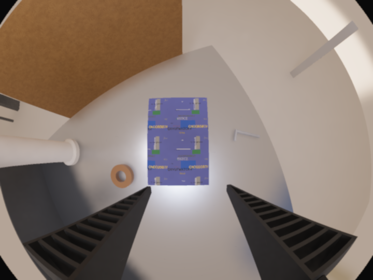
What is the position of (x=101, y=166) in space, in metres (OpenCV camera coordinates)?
(-0.254, 0.078, 0.349)

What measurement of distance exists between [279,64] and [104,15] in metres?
1.719

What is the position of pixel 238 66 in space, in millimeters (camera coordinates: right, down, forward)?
(520, -725, 1146)

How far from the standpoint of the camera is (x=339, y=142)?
3.639ft

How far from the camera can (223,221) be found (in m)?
0.341

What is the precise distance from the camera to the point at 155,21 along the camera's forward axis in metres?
0.418

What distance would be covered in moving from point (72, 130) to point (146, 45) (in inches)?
20.12

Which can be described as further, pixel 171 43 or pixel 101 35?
pixel 171 43

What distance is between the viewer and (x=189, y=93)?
0.373 meters

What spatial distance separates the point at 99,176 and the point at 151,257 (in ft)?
1.039

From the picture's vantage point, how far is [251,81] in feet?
3.719

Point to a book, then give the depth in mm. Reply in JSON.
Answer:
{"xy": [177, 142], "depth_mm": 349}

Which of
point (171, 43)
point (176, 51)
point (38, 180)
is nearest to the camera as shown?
point (38, 180)

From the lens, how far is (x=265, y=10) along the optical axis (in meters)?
1.303

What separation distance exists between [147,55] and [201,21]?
3.989ft

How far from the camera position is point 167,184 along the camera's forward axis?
0.339 meters

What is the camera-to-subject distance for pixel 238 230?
338 mm

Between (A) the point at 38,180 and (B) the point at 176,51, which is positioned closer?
(A) the point at 38,180
